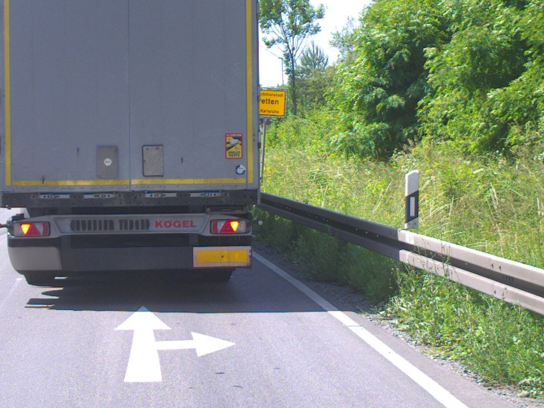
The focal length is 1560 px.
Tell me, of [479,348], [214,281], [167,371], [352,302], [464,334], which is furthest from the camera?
[214,281]

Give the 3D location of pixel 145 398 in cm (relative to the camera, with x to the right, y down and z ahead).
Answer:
(-78, 119, 966)

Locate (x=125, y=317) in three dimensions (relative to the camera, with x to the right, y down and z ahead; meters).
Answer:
(-1.34, 1.03, 14.32)

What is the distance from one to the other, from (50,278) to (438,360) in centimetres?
731

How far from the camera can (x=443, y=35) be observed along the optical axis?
121 feet

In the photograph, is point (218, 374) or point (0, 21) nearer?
point (218, 374)

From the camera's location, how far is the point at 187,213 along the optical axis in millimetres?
18889

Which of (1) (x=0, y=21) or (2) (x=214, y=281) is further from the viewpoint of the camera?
(2) (x=214, y=281)

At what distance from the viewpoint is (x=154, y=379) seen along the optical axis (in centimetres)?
1044

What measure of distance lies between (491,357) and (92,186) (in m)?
5.87

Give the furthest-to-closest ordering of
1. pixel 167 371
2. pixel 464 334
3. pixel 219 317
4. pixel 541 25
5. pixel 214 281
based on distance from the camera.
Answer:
pixel 541 25
pixel 214 281
pixel 219 317
pixel 464 334
pixel 167 371

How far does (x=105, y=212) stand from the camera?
1857 centimetres

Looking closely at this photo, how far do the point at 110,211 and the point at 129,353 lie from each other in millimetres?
6858

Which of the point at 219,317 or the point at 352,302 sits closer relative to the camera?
the point at 219,317

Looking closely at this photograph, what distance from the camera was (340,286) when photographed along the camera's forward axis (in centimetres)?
1768

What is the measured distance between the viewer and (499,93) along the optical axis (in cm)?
2963

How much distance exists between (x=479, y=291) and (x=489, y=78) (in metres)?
17.6

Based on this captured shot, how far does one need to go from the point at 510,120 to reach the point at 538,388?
22.8 meters

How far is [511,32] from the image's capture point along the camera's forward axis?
95.2 ft

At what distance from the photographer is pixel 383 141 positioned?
37.3 meters

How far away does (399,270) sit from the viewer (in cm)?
1540

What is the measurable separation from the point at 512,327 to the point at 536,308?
322mm

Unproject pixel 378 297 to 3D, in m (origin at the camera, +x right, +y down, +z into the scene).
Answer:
(1.10, 0.96, 16.26)
